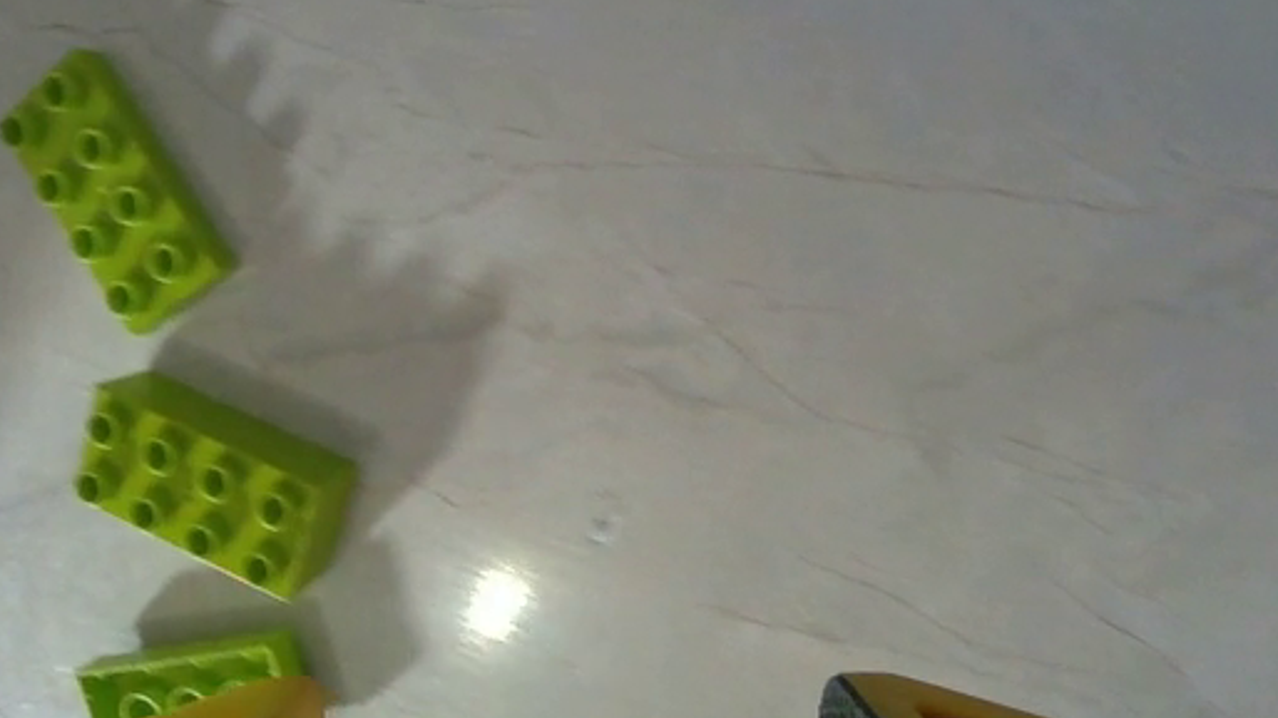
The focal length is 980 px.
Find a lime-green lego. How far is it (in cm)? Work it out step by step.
Position in the image: (135, 222)
Edges: (40, 81), (186, 303)
Span in the image = sqrt((186 - 40)^2 + (303 - 81)^2) = 266 px
Physical span: about 6.2 cm
Distance from the camera = focal length * physical span / span in the image = 980 * 6.2 / 266 = 22.8 cm
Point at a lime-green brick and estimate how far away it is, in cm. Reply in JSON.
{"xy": [135, 686], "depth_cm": 25.8}
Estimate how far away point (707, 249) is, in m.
0.208
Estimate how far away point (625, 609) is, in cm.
22.8
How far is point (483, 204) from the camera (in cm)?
21.9
